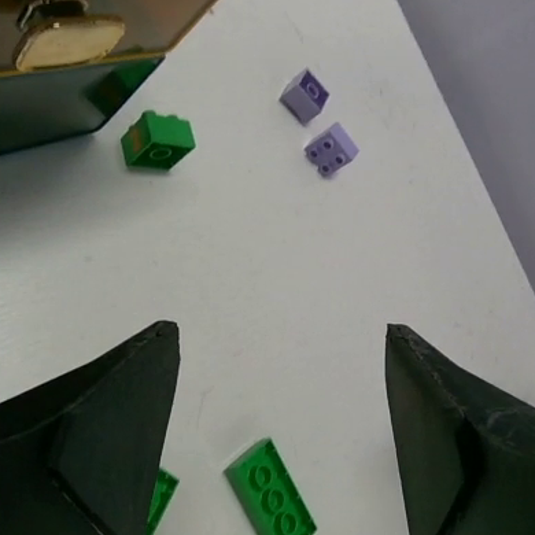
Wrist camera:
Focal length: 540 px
Q1. Give me the range from the camera to the green lego at pixel (258, 475).
A1. approximately 31.5 centimetres

Q2. How far is the green lego at pixel (258, 475) away from the lavender brick at pixel (303, 96)?
A2. approximately 30.4 centimetres

Q3. How wide is the lavender brick at pixel (303, 96) from the gripper's point of view?
A3. approximately 3.7 centimetres

Q4. What is the distance between the camera and the lavender brick at pixel (303, 96)?
A4. approximately 45.5 centimetres

